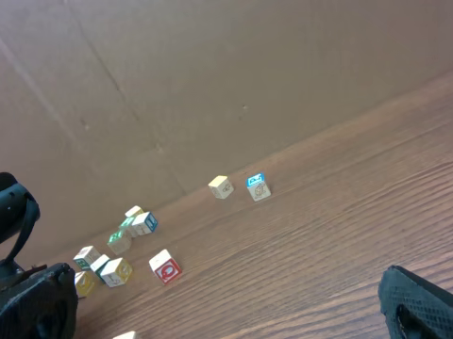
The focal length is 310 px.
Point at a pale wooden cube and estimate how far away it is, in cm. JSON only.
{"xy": [117, 271], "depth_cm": 46.8}
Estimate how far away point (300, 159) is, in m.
0.56
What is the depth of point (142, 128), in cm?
60.6
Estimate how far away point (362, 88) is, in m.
0.59
